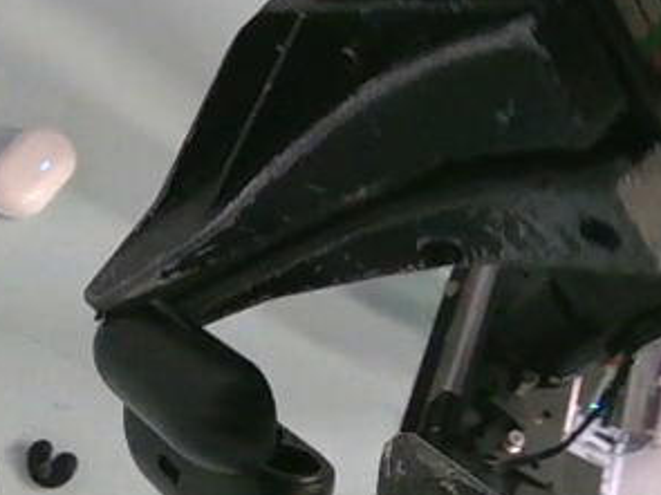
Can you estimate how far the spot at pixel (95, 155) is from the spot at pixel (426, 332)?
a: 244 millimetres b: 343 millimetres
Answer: a
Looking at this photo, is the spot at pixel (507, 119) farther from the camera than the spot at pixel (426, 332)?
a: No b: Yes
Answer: a
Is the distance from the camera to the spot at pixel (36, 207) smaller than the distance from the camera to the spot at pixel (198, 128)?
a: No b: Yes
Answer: a
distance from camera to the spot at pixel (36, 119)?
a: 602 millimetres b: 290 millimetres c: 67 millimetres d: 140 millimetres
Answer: a
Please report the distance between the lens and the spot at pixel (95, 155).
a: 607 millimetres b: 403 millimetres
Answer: a
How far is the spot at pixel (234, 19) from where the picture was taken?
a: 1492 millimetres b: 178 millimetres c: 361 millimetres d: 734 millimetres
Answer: d
